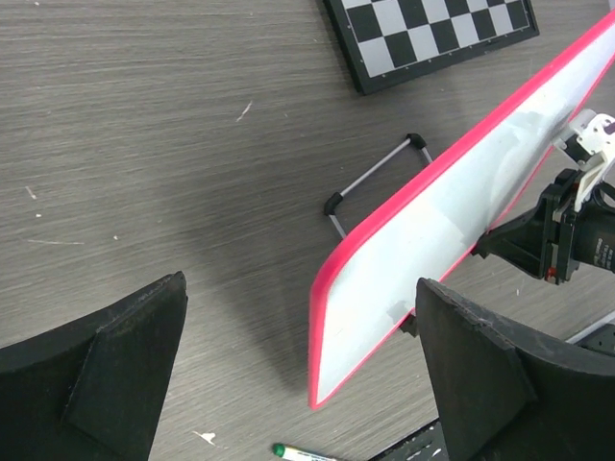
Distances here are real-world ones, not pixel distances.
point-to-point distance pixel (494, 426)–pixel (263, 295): 31.1 centimeters
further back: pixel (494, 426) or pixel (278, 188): pixel (278, 188)
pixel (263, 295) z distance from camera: 38.8 centimeters
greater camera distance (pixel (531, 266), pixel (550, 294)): pixel (550, 294)
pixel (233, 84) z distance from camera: 38.2 centimeters
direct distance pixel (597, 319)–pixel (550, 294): 12.5 centimeters
